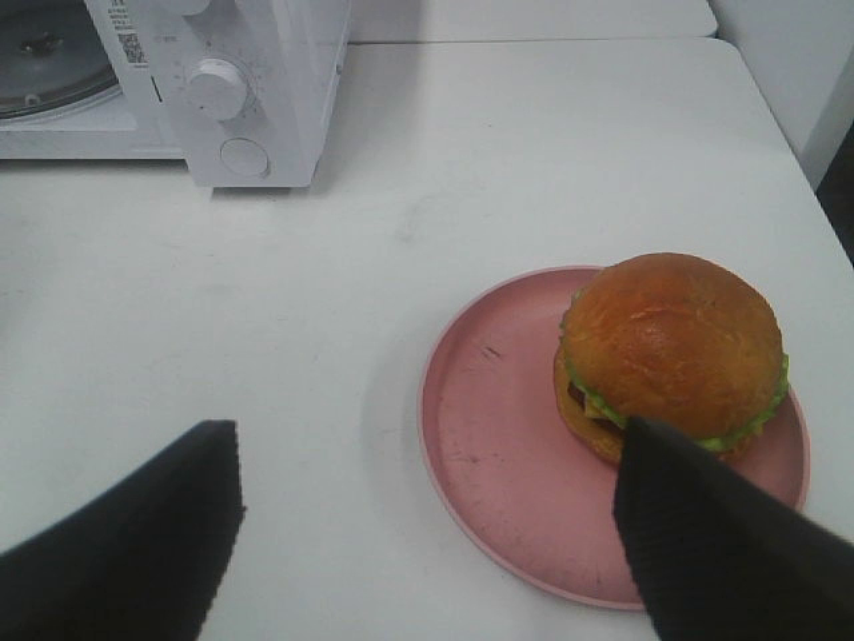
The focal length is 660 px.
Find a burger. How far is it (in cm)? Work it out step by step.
Position in the image: (670, 353)
Edge pixels: (553, 361), (787, 356)
Apparent size = √((787 - 553)² + (361 - 356)²) = 234 px
Real size ≈ 11.5 cm
Depth = focal length · real size / apparent size = 660 · 11.5 / 234 = 32.4 cm
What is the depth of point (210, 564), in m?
0.105
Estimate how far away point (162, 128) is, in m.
0.486
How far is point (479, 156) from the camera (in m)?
0.566
